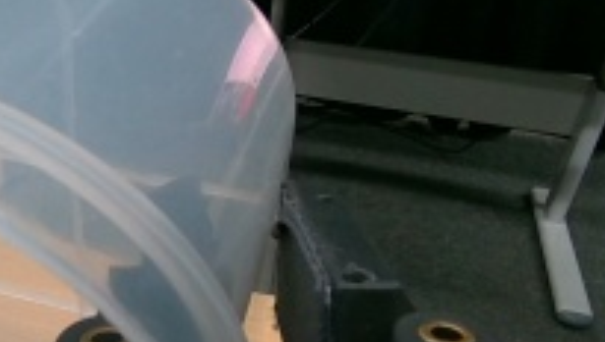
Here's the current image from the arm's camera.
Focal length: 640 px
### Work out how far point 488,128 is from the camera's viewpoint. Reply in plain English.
The camera is 2.13 meters from point 488,128.

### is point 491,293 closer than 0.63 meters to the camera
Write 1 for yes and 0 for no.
0

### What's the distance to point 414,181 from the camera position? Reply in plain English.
Roughly 1.90 meters.

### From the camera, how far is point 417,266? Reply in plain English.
I'd say 1.58 meters.

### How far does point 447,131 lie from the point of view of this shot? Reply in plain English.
Depth: 2.14 meters.

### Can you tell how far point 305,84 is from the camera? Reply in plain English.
It's roughly 1.73 meters from the lens.

